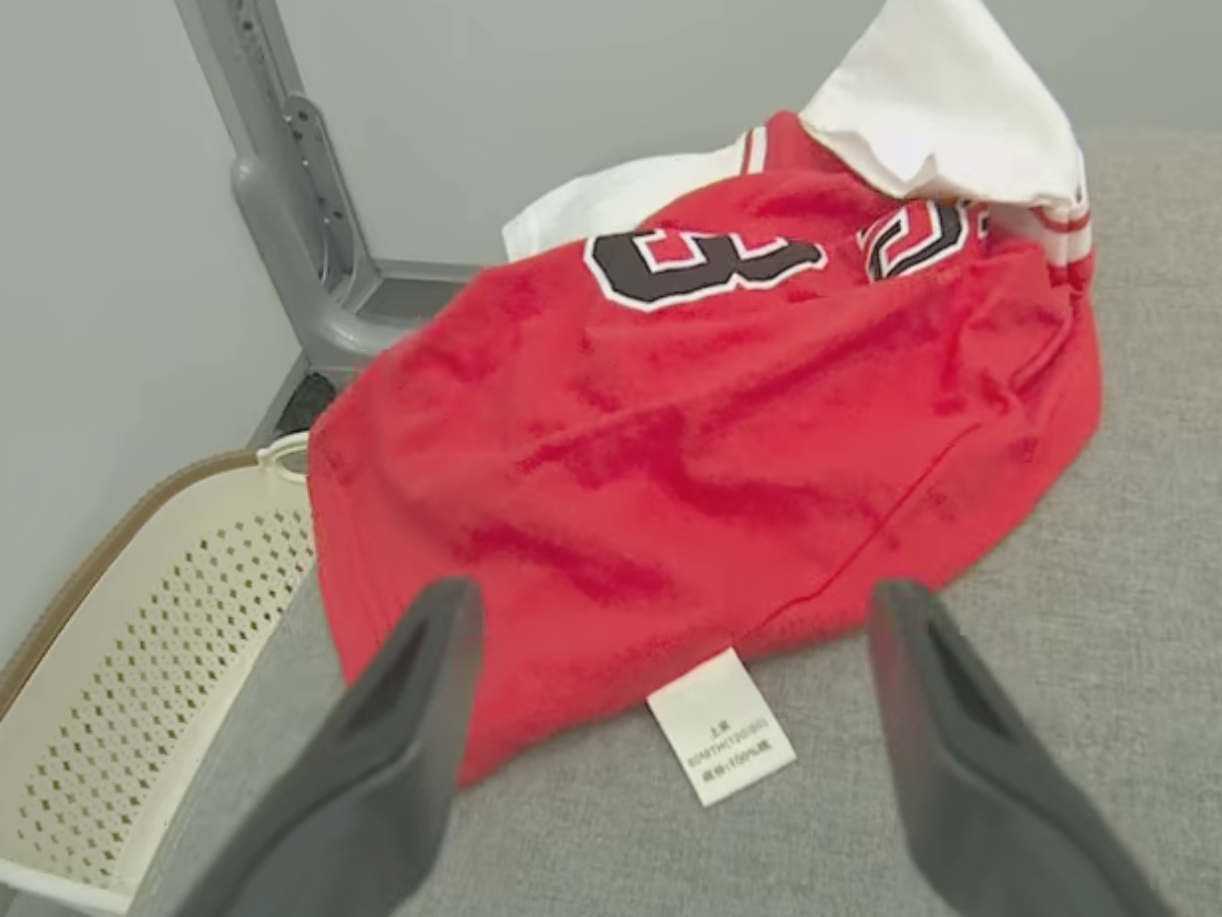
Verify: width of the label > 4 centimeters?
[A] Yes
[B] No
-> B
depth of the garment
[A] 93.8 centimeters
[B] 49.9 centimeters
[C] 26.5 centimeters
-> C
